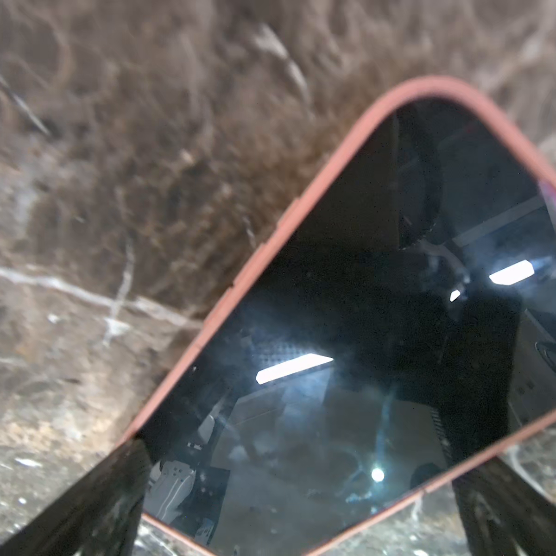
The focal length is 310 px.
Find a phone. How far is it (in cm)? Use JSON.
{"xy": [440, 306], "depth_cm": 7.4}
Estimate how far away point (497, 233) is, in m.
0.07
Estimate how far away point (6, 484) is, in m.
0.13
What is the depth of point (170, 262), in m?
0.08
